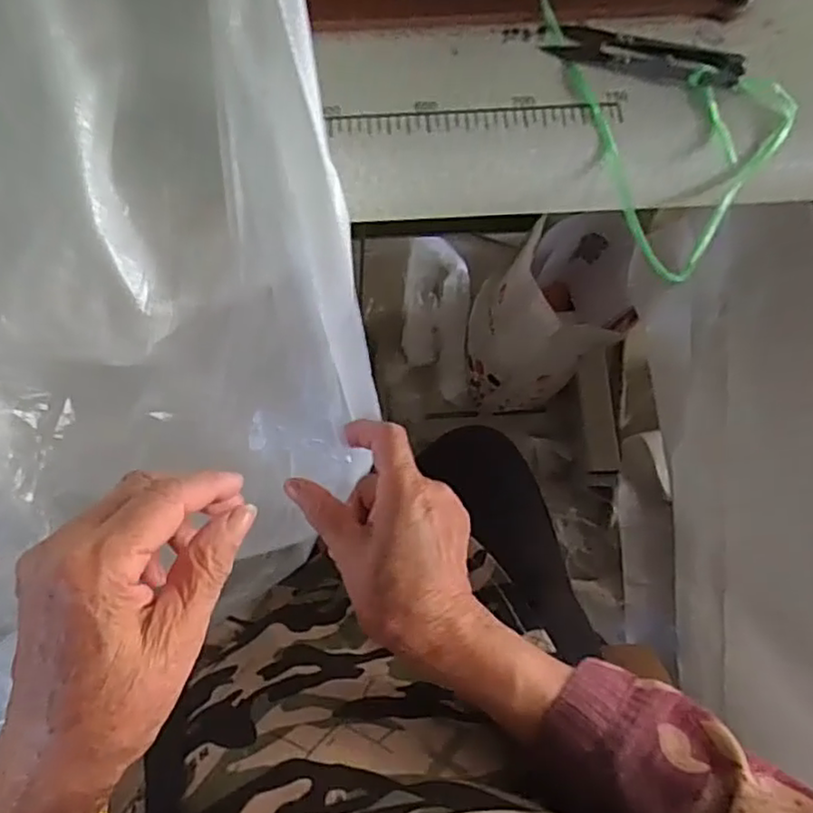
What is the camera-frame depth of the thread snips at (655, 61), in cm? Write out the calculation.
Opposite edges: (541, 44), (740, 79)
Physical size parallel to the image plane ≈ 10.8 cm
Size in the image = √((740 − 541)² + (79 − 44)²) = 202 px
Focal length ≈ 670 px
Depth = focal length × physical size ÷ size in the image = 670 × 10.8 ÷ 202 = 35.8 cm
